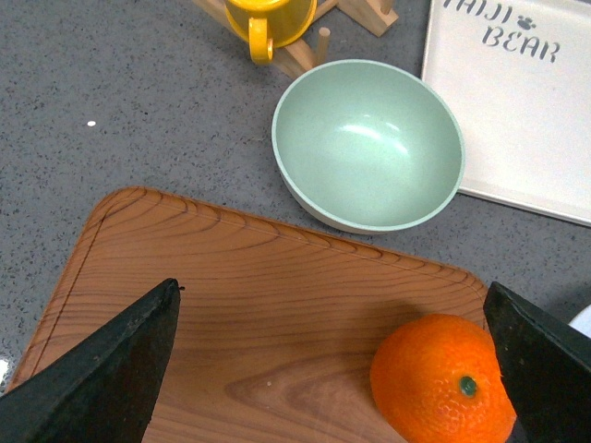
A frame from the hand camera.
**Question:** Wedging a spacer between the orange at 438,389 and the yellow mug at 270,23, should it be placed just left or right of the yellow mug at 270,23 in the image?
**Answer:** right

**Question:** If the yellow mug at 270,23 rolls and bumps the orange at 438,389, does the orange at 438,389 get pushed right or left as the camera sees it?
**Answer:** right

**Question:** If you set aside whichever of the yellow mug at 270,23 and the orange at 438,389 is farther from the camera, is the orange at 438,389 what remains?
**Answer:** yes

